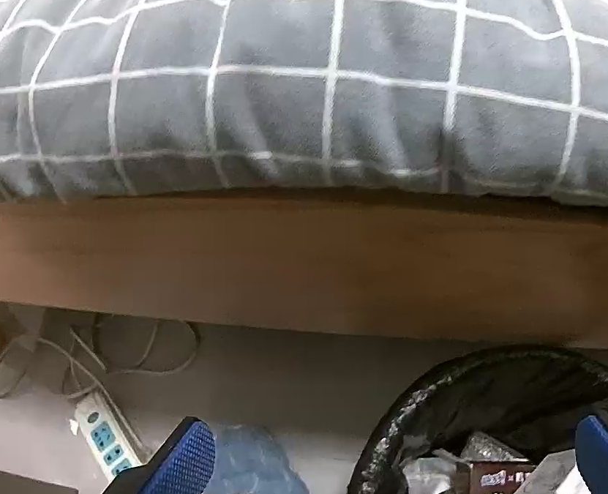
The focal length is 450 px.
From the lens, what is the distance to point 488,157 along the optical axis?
16.1cm

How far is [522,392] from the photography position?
1.202 feet

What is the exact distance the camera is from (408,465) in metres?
0.44

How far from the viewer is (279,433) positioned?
0.56 meters

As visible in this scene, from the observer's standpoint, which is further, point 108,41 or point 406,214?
point 406,214

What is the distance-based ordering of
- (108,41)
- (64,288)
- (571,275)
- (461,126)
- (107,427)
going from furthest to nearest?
(107,427)
(64,288)
(571,275)
(108,41)
(461,126)

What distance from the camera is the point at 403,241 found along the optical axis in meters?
0.25

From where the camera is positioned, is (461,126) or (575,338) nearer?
(461,126)

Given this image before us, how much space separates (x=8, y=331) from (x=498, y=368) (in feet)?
2.63

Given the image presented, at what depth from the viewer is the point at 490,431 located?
0.43 m

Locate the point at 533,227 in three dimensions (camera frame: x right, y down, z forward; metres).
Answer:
(0.120, -0.012, 0.216)

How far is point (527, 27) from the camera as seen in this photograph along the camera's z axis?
0.15 meters

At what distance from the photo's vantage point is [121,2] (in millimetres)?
189

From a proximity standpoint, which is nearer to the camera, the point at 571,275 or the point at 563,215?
the point at 563,215

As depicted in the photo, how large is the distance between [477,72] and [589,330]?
0.26 metres

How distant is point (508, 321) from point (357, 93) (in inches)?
8.89

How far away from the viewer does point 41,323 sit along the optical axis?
0.70 meters

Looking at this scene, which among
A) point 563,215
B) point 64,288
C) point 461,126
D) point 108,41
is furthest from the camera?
point 64,288

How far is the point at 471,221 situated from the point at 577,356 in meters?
0.21

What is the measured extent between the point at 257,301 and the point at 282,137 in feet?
0.58

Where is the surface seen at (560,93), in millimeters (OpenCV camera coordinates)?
(95, -63, 147)

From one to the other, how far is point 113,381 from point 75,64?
56.1 centimetres

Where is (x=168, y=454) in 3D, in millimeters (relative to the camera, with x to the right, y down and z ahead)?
(-33, 46, 93)
